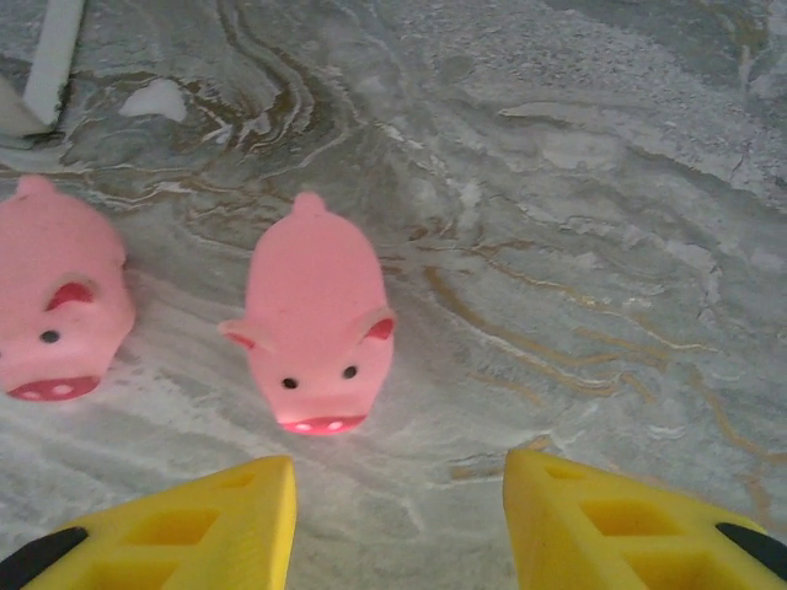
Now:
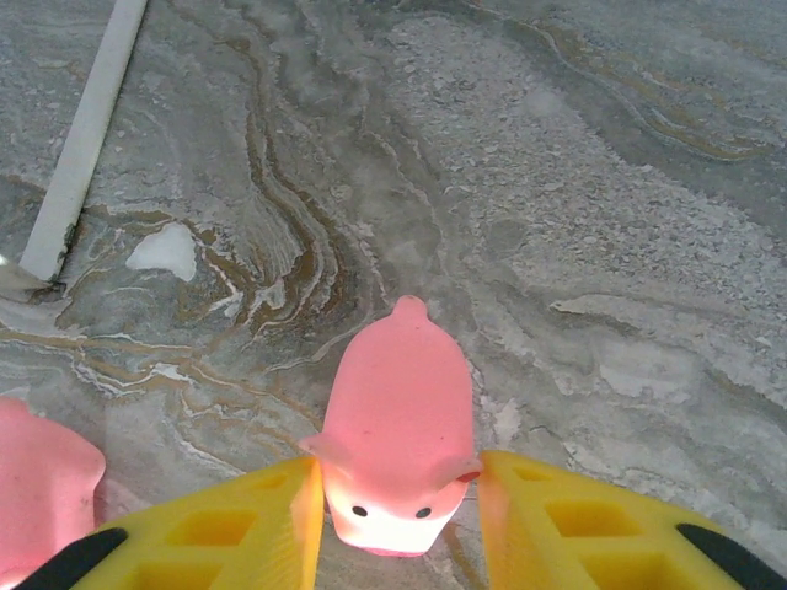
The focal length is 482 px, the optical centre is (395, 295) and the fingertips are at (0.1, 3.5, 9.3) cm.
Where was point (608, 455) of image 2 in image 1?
[554, 209]
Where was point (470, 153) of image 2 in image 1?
[419, 10]
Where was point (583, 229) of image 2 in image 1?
[520, 58]
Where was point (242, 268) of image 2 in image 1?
[228, 107]
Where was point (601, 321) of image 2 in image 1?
[541, 120]
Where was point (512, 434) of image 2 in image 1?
[475, 202]
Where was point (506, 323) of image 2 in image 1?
[462, 128]
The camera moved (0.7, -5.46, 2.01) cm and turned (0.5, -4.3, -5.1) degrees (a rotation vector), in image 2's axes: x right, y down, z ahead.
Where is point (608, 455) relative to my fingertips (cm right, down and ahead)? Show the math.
Same point in image 1: (554, 209)
Lens distortion: small
Corrected for the turn = (554, 209) rotated by (-0.5, 4.3, 5.1) degrees = (602, 227)
Disparity in y = 227 - 455 = -228 px
Pixels from centre = 227 - 295 = -68 px
Depth = (focal length * move down - pixels from centre * move ahead) / disparity = (482 * (-5.46) - (-68) * 2.01) / (-228) = (-2631.72 - (-136.68)) / (-228) = -2495.04 / (-228) = 10.9 cm
Right of the camera = (x - centre x) * depth / focal length = (608 - 395) * 10.9 / 482 = 4.8 cm
Down from the camera = (y - centre y) * depth / focal length = (455 - 295) * 10.9 / 482 = 3.6 cm
Offset = (right, down, depth) - fingertips = (4.8, 3.6, 10.9) - (0.1, 3.5, 9.3) = (4.7, 0.1, 1.6) cm
Between the fingers? maybe
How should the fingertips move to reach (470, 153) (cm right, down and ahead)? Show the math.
Same point in image 1: (419, 10)
Lens distortion: small
Corrected for the turn = (419, 10) rotated by (-0.5, 4.3, 5.1) degrees = (480, 18)
Disparity in y = 18 - 153 = -135 px
Pixels from centre = 18 - 295 = -277 px
Depth = (focal length * move down - pixels from centre * move ahead) / disparity = (482 * (-5.46) - (-277) * 2.01) / (-135) = (-2631.72 - (-556.77)) / (-135) = -2074.95 / (-135) = 15.4 cm
Right of the camera = (x - centre x) * depth / focal length = (470 - 395) * 15.4 / 482 = 2.4 cm
Down from the camera = (y - centre y) * depth / focal length = (153 - 295) * 15.4 / 482 = -4.5 cm
Offset = (right, down, depth) - fingertips = (2.4, -4.5, 15.4) - (0.1, 3.5, 9.3) = (2.3, -8.0, 6.1) cm
Between the fingers? no
